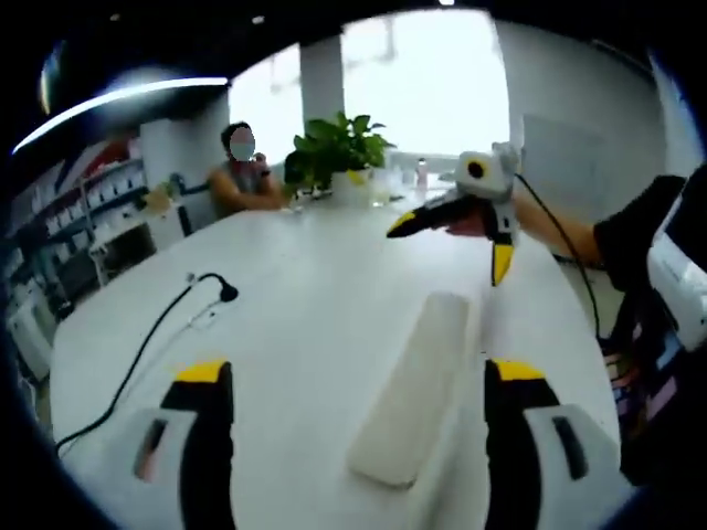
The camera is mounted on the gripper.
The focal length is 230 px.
| potted plant pixel | (337, 144) |
| white table pixel | (298, 320) |
| camera range to the seated person | 109.5 centimeters |
